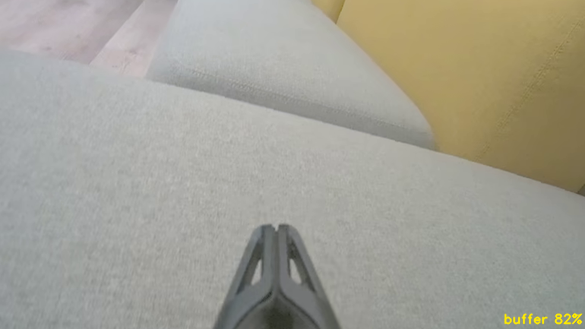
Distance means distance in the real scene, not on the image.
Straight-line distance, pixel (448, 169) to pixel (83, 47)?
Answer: 1.373 m.
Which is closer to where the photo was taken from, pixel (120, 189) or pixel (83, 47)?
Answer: Pixel (120, 189).
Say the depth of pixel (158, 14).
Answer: 2.051 m.
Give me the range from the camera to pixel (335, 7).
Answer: 1.705 m.
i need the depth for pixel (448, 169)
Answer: 0.478 m.
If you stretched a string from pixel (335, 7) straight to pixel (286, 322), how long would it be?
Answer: 1.790 m.
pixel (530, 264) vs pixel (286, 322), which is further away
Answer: Pixel (530, 264).
